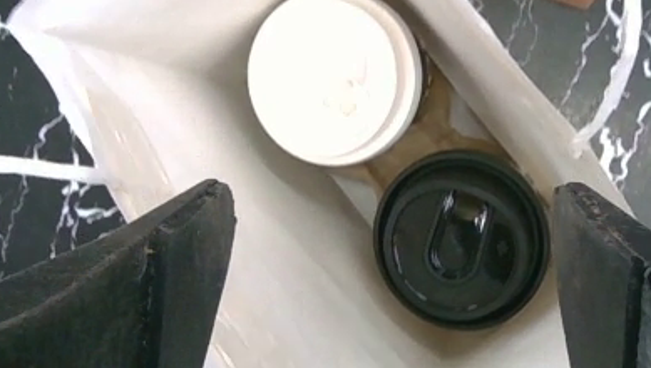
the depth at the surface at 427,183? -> Close to 13.6 in.
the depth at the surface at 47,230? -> Close to 21.8 in.
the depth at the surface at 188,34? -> Close to 13.1 in.
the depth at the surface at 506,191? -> Close to 13.4 in.
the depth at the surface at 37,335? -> Close to 3.2 in.
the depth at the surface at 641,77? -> Close to 17.9 in.
